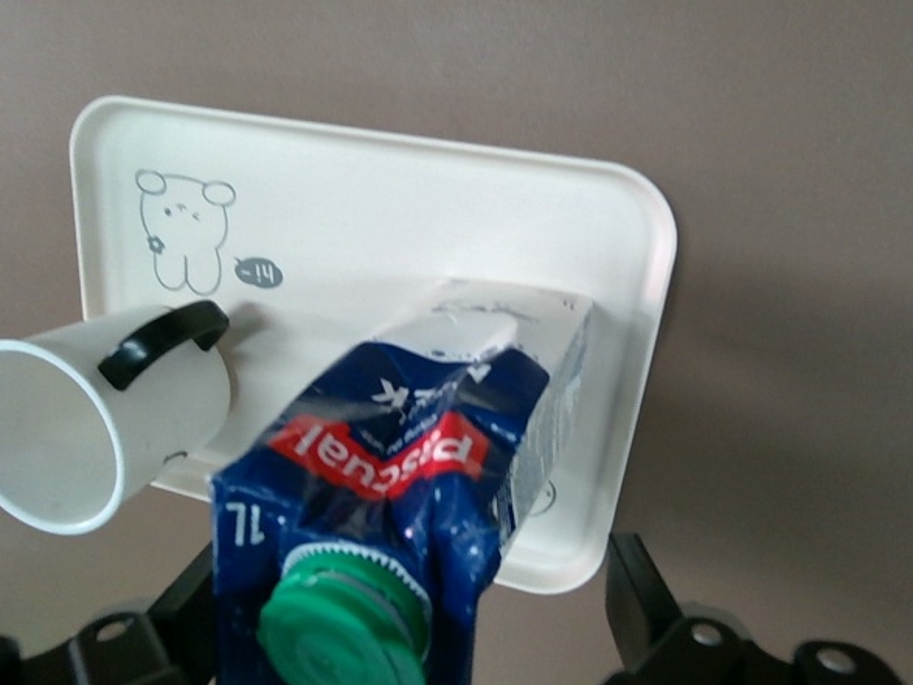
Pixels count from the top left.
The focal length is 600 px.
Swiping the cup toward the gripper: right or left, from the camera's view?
Right

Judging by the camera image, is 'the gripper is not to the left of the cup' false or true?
True

